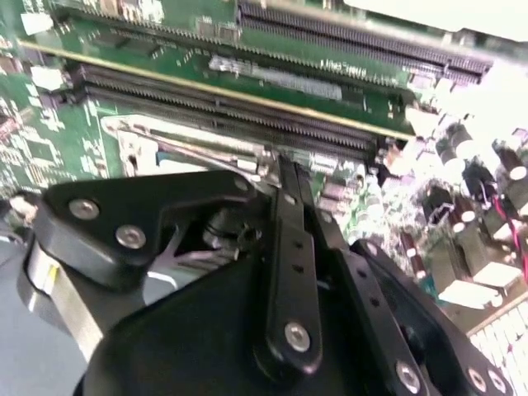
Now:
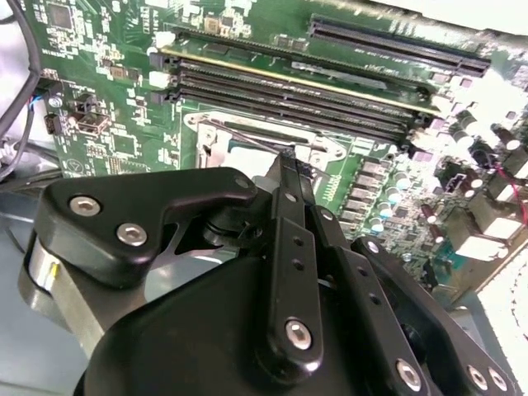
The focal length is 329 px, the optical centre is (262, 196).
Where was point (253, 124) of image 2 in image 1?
[185, 132]
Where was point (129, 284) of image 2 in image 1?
on the gripper
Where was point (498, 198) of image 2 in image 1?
[494, 236]
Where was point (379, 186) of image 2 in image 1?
[348, 210]
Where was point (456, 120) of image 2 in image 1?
[445, 135]
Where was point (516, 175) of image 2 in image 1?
[519, 210]
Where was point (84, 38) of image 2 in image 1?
out of view
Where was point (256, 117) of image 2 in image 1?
[187, 124]
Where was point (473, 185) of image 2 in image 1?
[464, 217]
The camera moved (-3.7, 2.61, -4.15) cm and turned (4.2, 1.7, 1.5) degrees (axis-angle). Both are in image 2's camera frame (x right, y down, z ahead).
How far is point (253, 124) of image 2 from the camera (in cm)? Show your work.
Match in image 1: (185, 132)
Lens distortion: small
Corrected for the turn = (185, 132) rotated by (-4.2, -1.7, -1.5) degrees = (174, 158)
Parallax in x = 174 - 253 = -79 px
Pixels from centre = 174 - 262 = -88 px
Depth = (focal length * move right - pixels from centre * move ahead) / parallax = (329 * (-3.7) - (-88) * (-4.15)) / (-79) = (-1217.3 - 365.2) / (-79) = -1582.5 / (-79) = 20.0 cm
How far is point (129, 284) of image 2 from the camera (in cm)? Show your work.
Match in image 1: it moves with the camera, so can't triangulate
Estimated depth ~ 7.2 cm
